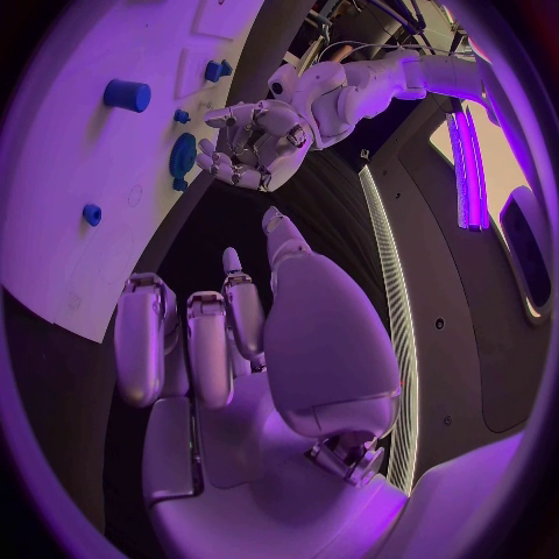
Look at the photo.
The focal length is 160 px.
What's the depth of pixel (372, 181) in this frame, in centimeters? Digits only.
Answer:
250.9
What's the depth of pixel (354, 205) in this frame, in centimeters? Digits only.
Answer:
197.1
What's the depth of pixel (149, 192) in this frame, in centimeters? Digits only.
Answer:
16.2
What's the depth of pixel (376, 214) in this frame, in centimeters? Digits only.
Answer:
226.3
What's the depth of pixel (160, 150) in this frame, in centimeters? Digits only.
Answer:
14.2
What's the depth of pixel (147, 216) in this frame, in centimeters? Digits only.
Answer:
17.9
